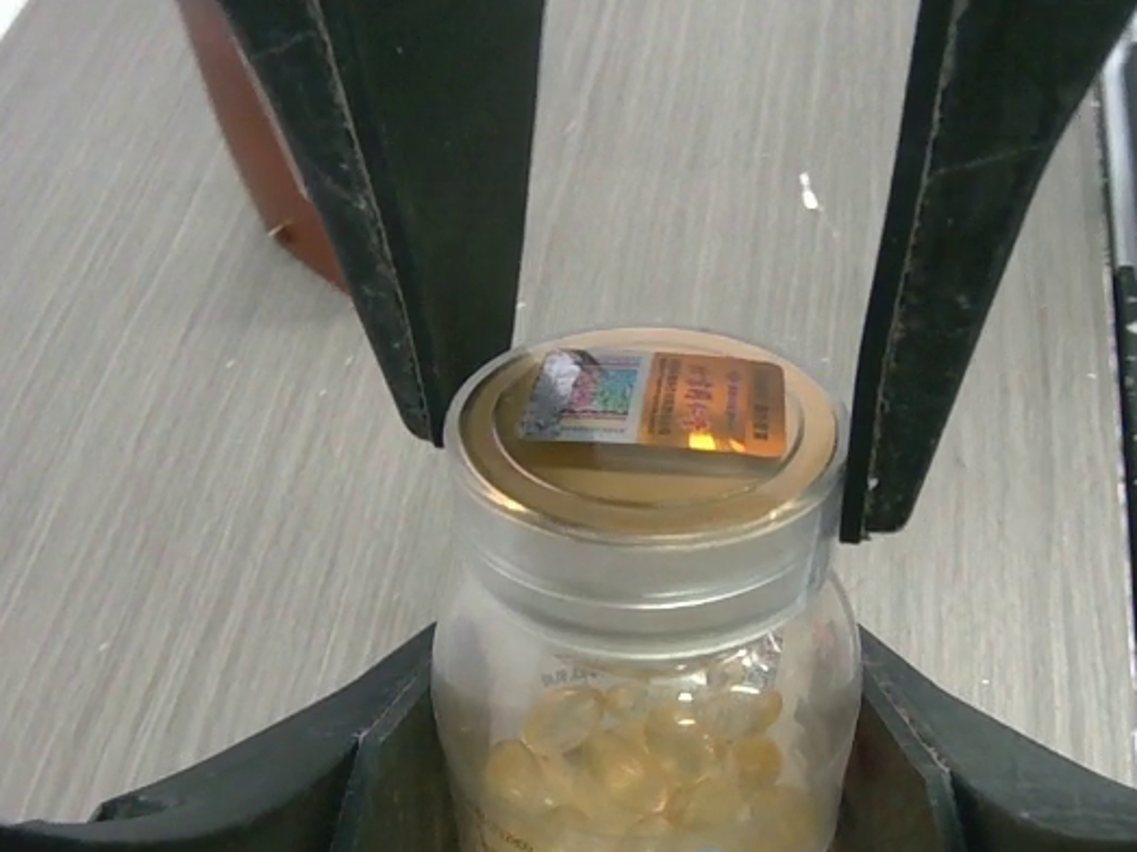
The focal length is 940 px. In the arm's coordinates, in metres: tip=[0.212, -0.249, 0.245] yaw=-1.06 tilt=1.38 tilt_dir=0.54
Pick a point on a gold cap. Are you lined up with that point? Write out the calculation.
Gold cap: pixel (651, 442)
Spot straight below the gripper: (640, 632)
Gap right in the picture ≈ 0.010 m
Gap up in the picture ≈ -0.008 m (as if seen from straight overhead; perspective puts the point's pixel above the landing spot)
Picture right, in the arm's axes = (cos(yaw), sin(yaw)) = (cos(-1.06), sin(-1.06)) = (0.489, -0.872)
Picture up, in the arm's axes = (-sin(yaw), cos(yaw)) = (0.872, 0.489)
Move = gap right × picture right + gap up × picture up = 0.010 × (0.489, -0.872) + (-0.008) × (0.872, 0.489) = (-0.002, -0.013) m
New position = tip + move = (0.212, -0.249) + (-0.002, -0.013) = (0.210, -0.262) m
Distance to move = √((-0.002)² + (-0.013)²) = 0.013 m
Lined up (within 0.02 m)? 0.013 < 0.02, so yes
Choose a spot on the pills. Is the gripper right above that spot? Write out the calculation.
Pills: pixel (642, 755)
Spot straight below the gripper: (640, 632)
Gap right in the picture ≈ 0.007 m
Gap up in the picture ≈ -0.032 m
Picture right, in the arm's axes = (cos(yaw), sin(yaw)) = (cos(-1.06), sin(-1.06)) = (0.489, -0.872)
Picture up, in the arm's axes = (-sin(yaw), cos(yaw)) = (0.872, 0.489)
Move = gap right × picture right + gap up × picture up = 0.007 × (0.489, -0.872) + (-0.032) × (0.872, 0.489) = (-0.024, -0.022) m
New position = tip + move = (0.212, -0.249) + (-0.024, -0.022) = (0.188, -0.271) m
Distance to move = √((-0.024)² + (-0.022)²) = 0.033 m
Lined up (within 0.02 m)? 0.033 ≥ 0.02, so no
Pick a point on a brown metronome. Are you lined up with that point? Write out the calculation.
Brown metronome: pixel (251, 146)
Spot straight below the gripper: (640, 632)
Gap right in the picture ≈ -0.214 m
Gap up in the picture ≈ 0.320 m
Picture right, in the arm's axes = (cos(yaw), sin(yaw)) = (cos(-1.06), sin(-1.06)) = (0.489, -0.872)
Picture up, in the arm's axes = (-sin(yaw), cos(yaw)) = (0.872, 0.489)
Move = gap right × picture right + gap up × picture up = -0.214 × (0.489, -0.872) + 0.320 × (0.872, 0.489) = (0.174, 0.343) m
New position = tip + move = (0.212, -0.249) + (0.174, 0.343) = (0.386, 0.094) m
Distance to move = √(0.174² + 0.343²) = 0.385 m
Lined up (within 0.02 m)? 0.385 ≥ 0.02, so no
